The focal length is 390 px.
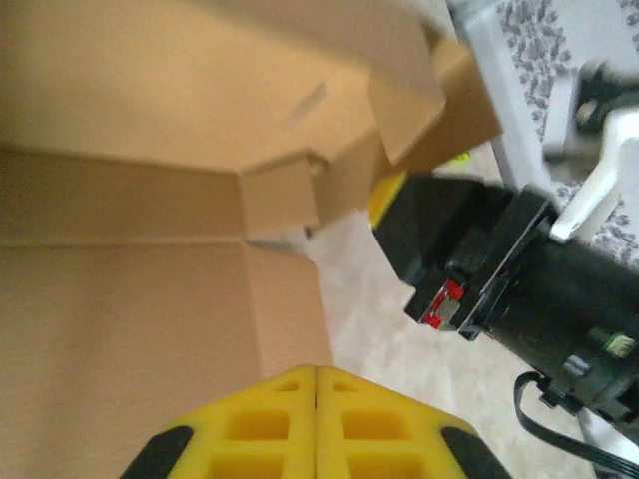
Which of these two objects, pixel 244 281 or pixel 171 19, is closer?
pixel 171 19

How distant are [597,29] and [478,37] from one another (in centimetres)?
16.5

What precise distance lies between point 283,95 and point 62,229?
132 mm

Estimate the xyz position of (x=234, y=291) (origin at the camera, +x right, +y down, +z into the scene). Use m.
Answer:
(-0.050, 0.031, 0.251)

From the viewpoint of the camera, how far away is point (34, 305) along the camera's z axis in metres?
0.184

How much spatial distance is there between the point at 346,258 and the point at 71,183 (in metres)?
0.198

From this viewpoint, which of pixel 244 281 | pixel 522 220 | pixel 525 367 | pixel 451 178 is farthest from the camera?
pixel 525 367

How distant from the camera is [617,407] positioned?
0.139 metres

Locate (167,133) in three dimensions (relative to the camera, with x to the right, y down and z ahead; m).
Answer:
(-0.080, -0.060, 0.215)

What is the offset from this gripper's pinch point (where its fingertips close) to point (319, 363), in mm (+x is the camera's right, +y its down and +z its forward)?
(4, 52, 185)

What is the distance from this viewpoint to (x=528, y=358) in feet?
0.523

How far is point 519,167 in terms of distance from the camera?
0.596m

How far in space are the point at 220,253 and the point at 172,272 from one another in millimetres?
33

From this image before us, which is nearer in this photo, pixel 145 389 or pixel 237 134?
pixel 145 389

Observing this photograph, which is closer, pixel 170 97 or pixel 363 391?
pixel 363 391

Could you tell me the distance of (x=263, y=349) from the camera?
0.831ft

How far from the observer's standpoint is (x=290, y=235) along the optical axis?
0.290 meters

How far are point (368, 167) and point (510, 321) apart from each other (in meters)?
0.128

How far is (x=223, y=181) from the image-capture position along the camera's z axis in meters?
0.265

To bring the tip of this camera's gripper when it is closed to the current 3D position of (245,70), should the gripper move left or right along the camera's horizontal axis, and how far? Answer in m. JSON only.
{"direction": "left", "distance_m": 0.032}

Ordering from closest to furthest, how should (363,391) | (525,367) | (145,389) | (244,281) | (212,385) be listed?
(363,391)
(145,389)
(212,385)
(244,281)
(525,367)

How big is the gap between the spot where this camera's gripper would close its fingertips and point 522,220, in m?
0.098

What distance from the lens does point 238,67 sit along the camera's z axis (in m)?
0.177

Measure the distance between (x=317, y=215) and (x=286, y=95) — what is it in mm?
88

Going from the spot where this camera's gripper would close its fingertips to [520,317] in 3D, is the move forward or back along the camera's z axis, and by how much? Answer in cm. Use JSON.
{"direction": "forward", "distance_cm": 6.2}

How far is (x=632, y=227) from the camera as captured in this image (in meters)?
0.502

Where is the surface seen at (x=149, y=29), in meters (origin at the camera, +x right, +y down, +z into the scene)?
(-0.063, -0.082, 0.150)
